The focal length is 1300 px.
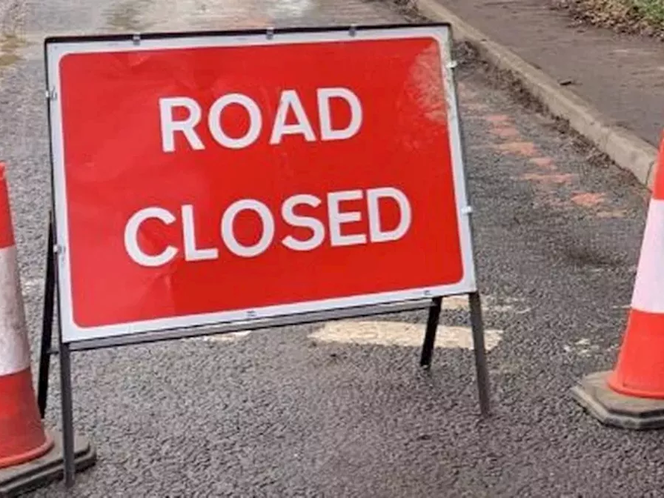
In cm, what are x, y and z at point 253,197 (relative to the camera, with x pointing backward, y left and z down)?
(-416, 25, -16)

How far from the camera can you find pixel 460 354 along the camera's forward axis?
4958 mm

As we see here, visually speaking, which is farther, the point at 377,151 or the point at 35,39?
the point at 35,39

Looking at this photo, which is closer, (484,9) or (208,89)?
(208,89)

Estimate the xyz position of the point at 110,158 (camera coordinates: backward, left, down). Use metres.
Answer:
(-3.99, 0.67, -0.27)

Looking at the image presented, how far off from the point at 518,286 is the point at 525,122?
3933 mm

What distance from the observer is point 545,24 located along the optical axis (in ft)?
44.8

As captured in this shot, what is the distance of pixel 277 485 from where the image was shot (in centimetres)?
390

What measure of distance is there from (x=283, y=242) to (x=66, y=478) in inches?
39.1

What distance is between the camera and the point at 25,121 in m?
9.34

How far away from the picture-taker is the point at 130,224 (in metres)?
4.01

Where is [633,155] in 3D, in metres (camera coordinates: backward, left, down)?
(-7.87, -1.83, -0.57)

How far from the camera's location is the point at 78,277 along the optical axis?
393 centimetres

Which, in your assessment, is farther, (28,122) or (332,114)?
(28,122)

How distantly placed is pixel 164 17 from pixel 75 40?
39.2ft

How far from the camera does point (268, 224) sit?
4.19 m

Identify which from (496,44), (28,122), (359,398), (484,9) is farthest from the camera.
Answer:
(484,9)

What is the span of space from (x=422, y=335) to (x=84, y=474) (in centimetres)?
167

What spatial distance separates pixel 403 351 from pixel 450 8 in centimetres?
1043

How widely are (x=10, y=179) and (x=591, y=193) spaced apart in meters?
3.39

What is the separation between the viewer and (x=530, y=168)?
811 centimetres

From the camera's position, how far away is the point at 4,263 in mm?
3934

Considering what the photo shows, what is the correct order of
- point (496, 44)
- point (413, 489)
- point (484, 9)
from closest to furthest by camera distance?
point (413, 489) < point (496, 44) < point (484, 9)
